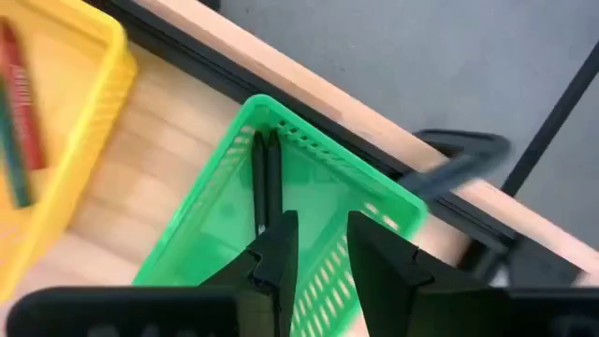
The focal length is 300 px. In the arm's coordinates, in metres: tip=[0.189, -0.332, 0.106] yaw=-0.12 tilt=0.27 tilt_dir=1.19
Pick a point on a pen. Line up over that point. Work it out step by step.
Pen: pixel (260, 183)
Spot straight below the gripper: (300, 181)
Gap right in the picture ≈ -0.027 m
Gap up in the picture ≈ 0.001 m
Picture right, in the arm's axes = (cos(yaw), sin(yaw)) = (cos(-0.12), sin(-0.12)) = (0.993, -0.120)
Picture up, in the arm's axes = (-sin(yaw), cos(yaw)) = (0.120, 0.993)
Move = gap right × picture right + gap up × picture up = -0.027 × (0.993, -0.120) + 0.001 × (0.120, 0.993) = (-0.027, 0.004) m
Target = tip + move = (0.189, -0.332) + (-0.027, 0.004) = (0.162, -0.328) m
Distance to move = √((-0.027)² + 0.004²) = 0.027 m
Lined up already (within 0.02 m)? 0.027 ≥ 0.02, so no
